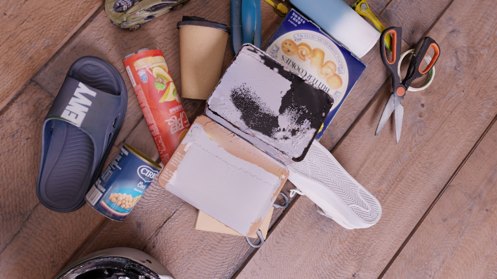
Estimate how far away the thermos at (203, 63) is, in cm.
61.6
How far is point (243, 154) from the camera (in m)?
0.64
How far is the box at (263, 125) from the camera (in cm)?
56.7
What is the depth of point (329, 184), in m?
0.62
